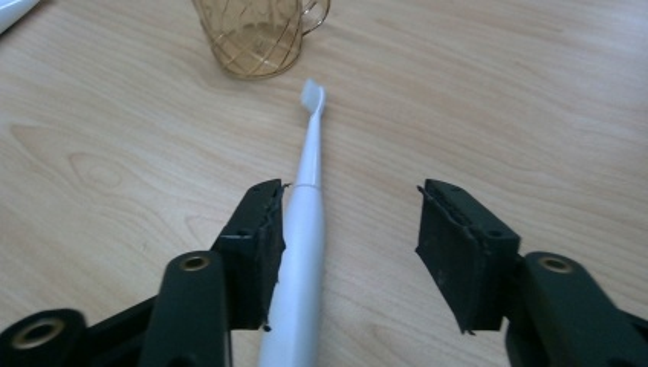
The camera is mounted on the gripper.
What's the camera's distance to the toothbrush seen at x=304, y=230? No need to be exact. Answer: approx. 167 millimeters
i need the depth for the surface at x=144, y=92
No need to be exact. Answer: approx. 245 millimeters
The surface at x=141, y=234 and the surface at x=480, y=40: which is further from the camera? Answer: the surface at x=480, y=40
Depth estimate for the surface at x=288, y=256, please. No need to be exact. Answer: approx. 160 millimeters
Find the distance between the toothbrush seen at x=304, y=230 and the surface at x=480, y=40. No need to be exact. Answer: approx. 219 millimeters
